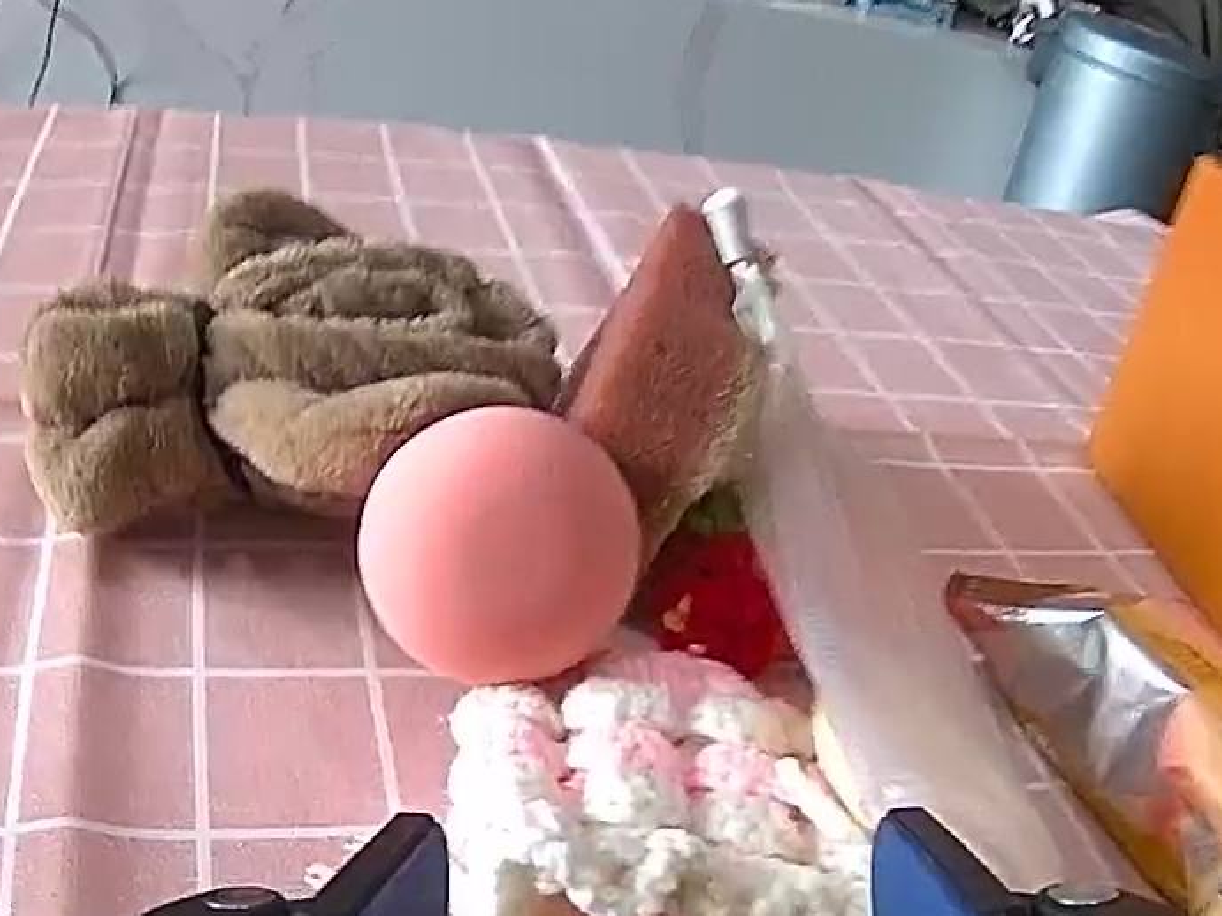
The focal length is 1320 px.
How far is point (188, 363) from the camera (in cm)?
28.0
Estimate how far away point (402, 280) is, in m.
0.316
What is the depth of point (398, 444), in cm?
26.4
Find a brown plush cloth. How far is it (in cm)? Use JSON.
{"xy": [322, 347], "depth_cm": 28.3}
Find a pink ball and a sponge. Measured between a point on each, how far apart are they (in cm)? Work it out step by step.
Pink ball: pixel (499, 531), depth ≈ 23.7 cm
Sponge: pixel (667, 379), depth ≈ 27.1 cm
Difference in the image plane ≈ 4.4 cm
Depth difference = 27.1 − 23.7 = 3.4 cm
Total distance = √(difference in the image plane² + depth difference²) = √(4.4² + 3.4²) = 5.6 cm
